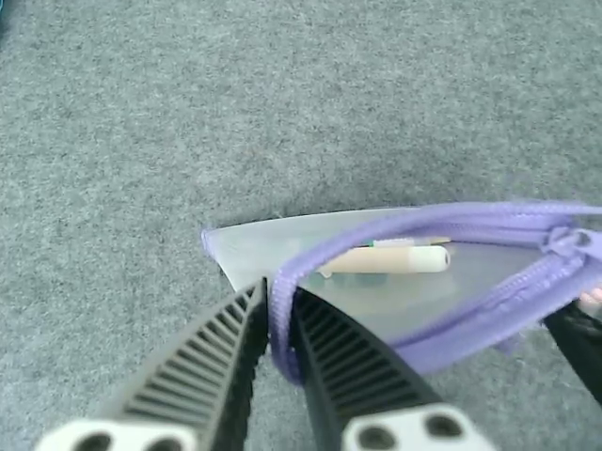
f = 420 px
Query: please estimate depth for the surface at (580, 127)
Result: Around 36.2 centimetres.
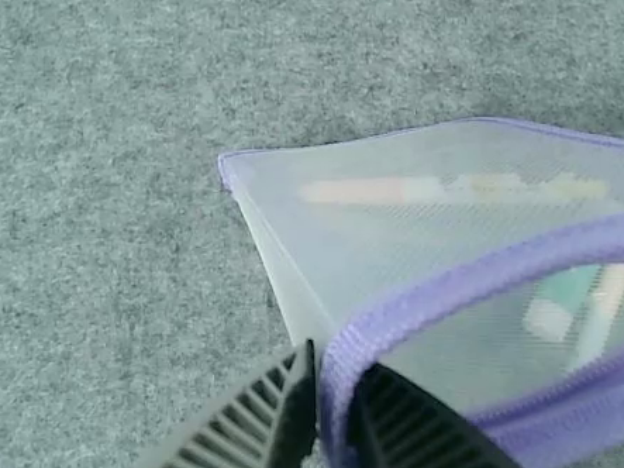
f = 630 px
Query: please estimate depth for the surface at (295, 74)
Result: Around 32.3 centimetres.
